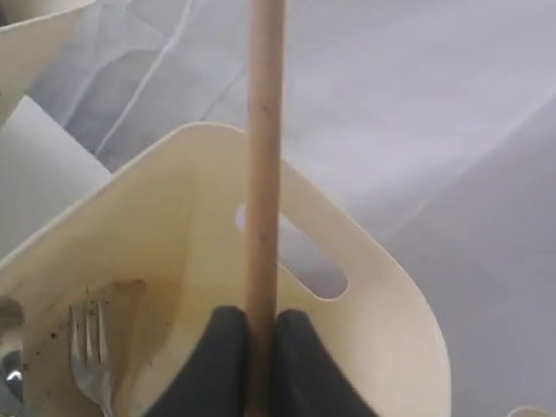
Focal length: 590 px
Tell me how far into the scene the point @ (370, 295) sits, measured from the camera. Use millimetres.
That's 330 millimeters.

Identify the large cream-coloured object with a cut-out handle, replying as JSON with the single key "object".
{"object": "bin"}

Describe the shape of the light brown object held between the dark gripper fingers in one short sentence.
It is a long, thin, straight rod.

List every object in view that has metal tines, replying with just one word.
Fork

